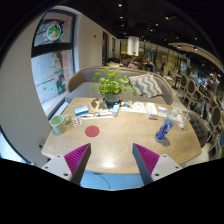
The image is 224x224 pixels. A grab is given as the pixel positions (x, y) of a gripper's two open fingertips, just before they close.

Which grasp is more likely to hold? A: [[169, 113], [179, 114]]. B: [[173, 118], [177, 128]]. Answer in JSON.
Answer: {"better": "A", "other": "finger_hits_object"}

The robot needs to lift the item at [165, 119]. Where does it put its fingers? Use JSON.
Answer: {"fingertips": [[169, 112], [179, 114]]}

